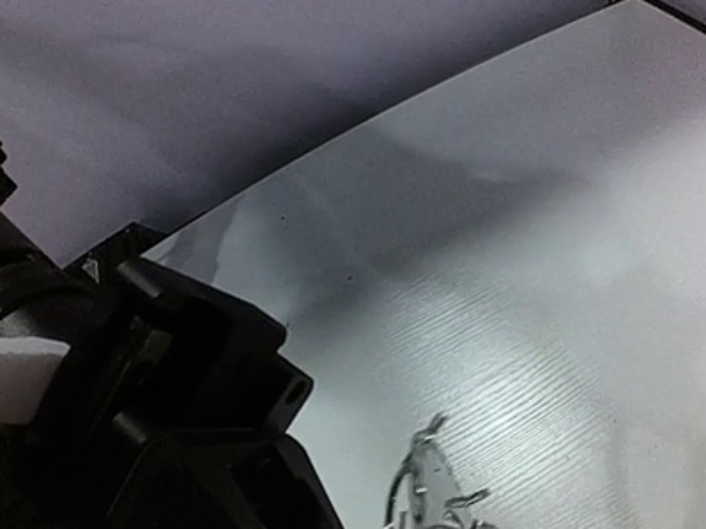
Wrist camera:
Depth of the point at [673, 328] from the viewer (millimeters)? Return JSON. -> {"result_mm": 402}
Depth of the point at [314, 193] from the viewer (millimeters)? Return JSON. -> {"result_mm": 639}
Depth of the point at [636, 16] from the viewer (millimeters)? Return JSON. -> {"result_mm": 664}
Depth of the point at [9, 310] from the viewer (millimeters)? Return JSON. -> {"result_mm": 132}
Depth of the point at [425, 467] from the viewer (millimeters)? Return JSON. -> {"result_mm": 404}
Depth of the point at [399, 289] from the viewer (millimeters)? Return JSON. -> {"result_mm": 516}
